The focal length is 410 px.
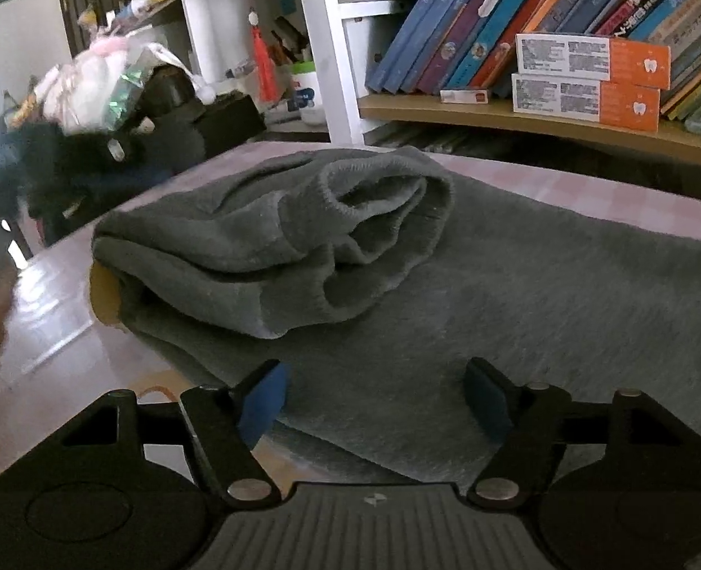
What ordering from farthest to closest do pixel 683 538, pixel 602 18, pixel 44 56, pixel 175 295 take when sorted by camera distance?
pixel 44 56 → pixel 602 18 → pixel 175 295 → pixel 683 538

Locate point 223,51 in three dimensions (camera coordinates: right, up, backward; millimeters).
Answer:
(-266, 471, -738)

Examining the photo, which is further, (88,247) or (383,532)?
(88,247)

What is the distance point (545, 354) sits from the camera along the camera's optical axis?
0.155 metres

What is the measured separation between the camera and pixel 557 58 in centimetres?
30.1

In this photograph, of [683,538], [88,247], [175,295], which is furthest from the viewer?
[88,247]

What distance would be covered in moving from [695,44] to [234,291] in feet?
1.423

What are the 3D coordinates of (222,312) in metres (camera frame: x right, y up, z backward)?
(-0.057, -0.012, -0.181)

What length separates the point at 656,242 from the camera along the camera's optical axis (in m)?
0.170

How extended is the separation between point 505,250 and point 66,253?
1.453 feet

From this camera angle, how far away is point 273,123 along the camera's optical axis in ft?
2.192

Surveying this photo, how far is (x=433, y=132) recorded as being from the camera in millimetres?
498

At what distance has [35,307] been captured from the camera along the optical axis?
1.005 feet

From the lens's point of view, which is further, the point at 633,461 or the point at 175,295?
the point at 175,295

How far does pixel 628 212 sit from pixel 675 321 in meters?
0.142

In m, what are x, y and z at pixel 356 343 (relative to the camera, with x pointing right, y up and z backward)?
(0.002, -0.025, -0.176)

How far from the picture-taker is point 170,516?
0.049 m

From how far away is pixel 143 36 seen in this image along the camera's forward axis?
0.557 meters

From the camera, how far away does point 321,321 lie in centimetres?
17.9

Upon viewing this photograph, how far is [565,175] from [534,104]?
0.266 ft

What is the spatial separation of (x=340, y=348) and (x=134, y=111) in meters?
0.554

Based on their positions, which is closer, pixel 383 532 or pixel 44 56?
pixel 383 532

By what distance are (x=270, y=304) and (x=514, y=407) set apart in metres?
0.115
